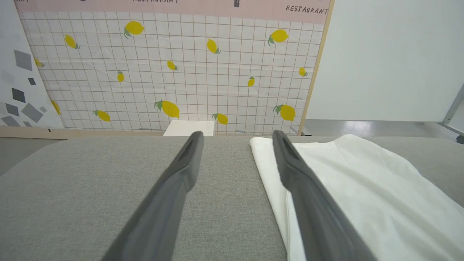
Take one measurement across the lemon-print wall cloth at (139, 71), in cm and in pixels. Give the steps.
True span ≈ 127.5 cm
Edge pixels: (39, 69), (311, 76)
Span in the image = √((311 - 39)² + (76 - 69)²) = 272 px
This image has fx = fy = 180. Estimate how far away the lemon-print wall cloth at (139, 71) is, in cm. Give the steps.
Depth = focal length × true span / span in the image = 180 × 127.5 / 272 = 84.4 cm
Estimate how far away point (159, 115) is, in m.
0.925
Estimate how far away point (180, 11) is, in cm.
69.9
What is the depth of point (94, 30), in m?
0.720
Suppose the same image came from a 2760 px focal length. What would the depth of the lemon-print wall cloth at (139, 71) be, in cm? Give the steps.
Depth = focal length × true span / span in the image = 2760 × 127.5 / 272 = 1293.8 cm
